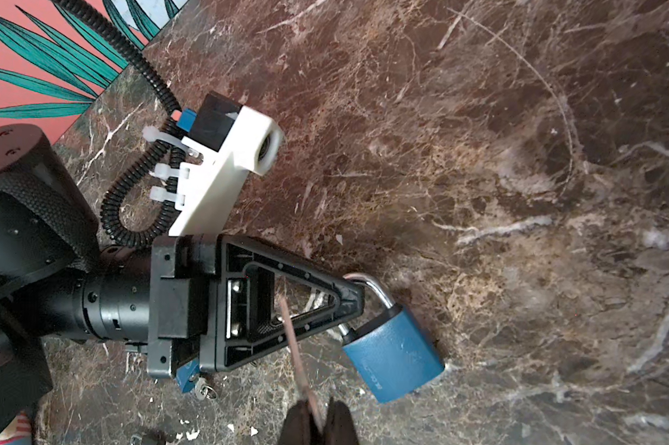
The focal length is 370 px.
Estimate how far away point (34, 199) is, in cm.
17.2
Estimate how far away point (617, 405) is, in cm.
16.1
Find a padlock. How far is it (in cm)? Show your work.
Location: (391, 353)
Endpoints: (346, 354), (410, 313)
Apparent size = sqrt((410 - 346)**2 + (354 - 313)**2) = 76 px
Real size ~ 4.5 cm
Distance = focal length * real size / apparent size = 370 * 4.5 / 76 = 21.9 cm
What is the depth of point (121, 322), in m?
0.202
